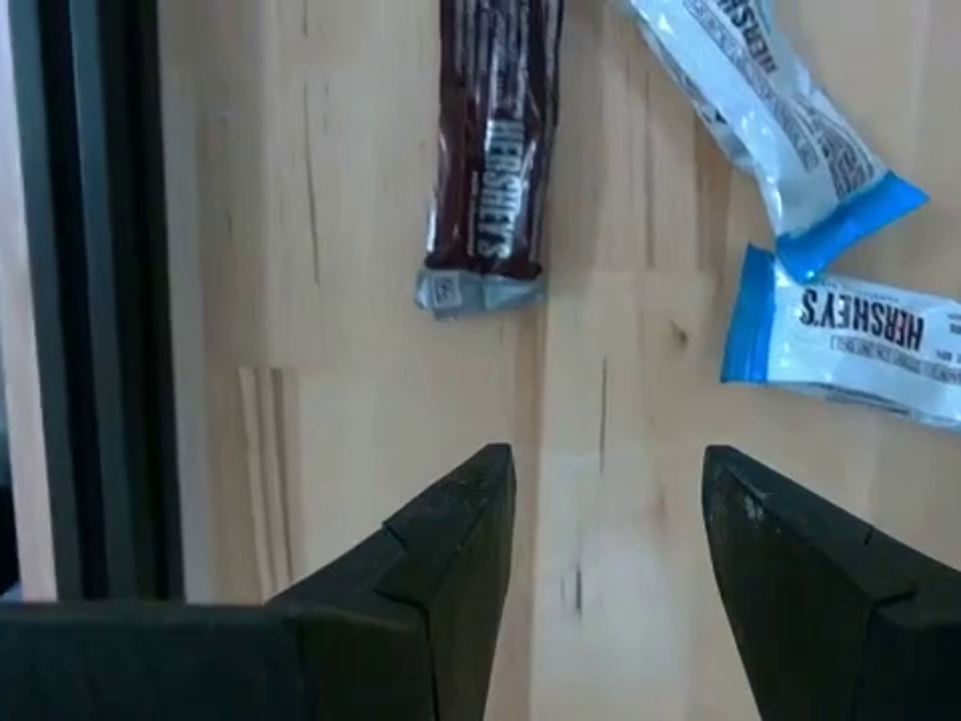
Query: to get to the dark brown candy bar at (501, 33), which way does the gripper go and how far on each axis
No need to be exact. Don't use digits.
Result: Two centimetres left, eight centimetres up and six centimetres forward
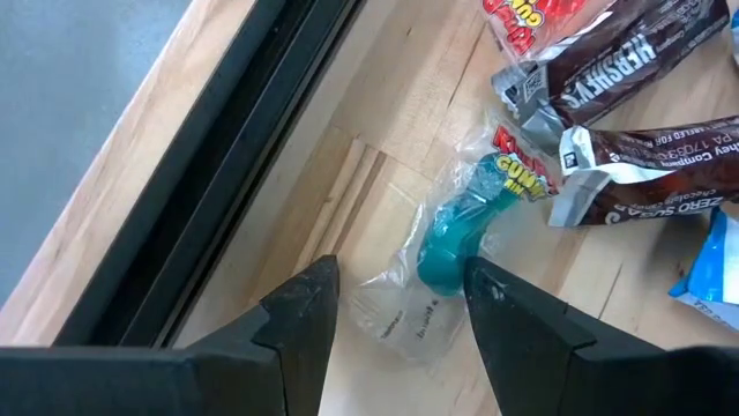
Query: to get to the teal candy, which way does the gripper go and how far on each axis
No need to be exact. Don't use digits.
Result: Two centimetres right, two centimetres up and zero centimetres back
